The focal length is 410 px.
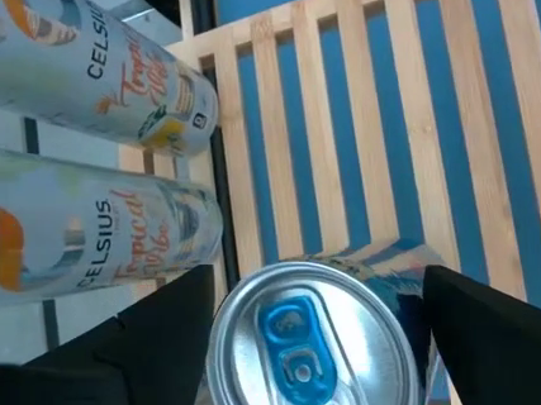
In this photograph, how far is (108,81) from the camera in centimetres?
17.1

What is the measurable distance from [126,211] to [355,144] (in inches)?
4.91

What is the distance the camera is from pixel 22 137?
5.560 feet

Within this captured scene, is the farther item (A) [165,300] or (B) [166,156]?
(B) [166,156]

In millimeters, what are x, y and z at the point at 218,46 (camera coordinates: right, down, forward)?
(-31, -95, 252)

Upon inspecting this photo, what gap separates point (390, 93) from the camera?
0.225 meters

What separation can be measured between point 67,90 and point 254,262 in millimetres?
133

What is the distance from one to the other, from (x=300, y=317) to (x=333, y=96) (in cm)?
15.9

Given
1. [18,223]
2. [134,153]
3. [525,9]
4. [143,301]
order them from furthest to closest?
1. [134,153]
2. [525,9]
3. [18,223]
4. [143,301]

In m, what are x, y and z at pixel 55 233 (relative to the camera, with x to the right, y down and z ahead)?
(-0.073, 0.011, 0.141)

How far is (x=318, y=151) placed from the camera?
8.94 inches

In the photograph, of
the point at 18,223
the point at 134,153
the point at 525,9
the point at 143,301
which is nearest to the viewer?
the point at 143,301

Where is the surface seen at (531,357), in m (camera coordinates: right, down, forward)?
(0.043, 0.026, 0.065)

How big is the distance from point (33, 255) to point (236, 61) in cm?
16.2

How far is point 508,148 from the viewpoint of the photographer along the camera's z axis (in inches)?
8.23

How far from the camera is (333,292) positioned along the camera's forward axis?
99mm

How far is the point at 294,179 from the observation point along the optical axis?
23.3 centimetres

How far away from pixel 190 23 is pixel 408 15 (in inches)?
11.96

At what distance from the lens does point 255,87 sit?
24.5 cm

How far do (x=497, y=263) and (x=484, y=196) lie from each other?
0.035 m

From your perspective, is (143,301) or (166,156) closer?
(143,301)

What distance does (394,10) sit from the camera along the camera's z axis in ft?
0.718
